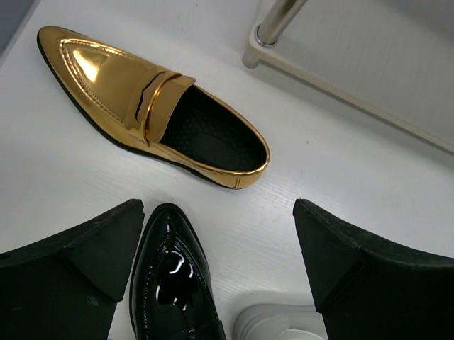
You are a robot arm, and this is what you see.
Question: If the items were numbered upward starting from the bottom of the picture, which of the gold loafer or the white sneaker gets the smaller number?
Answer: the white sneaker

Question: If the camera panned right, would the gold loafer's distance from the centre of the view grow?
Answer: yes

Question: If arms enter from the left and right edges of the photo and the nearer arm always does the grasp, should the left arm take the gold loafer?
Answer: yes

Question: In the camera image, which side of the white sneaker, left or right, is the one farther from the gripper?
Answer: right

